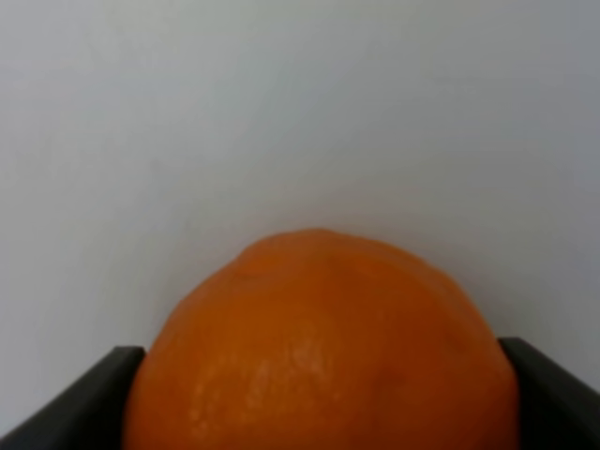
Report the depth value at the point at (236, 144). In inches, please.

5.1 inches

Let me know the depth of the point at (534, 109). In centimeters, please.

12.8 centimeters

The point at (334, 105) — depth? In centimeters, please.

12.8 centimeters

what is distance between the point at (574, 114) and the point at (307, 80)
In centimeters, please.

6.1 centimeters

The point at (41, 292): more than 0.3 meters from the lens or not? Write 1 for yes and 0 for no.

0

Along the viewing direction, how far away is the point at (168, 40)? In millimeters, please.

124 millimeters

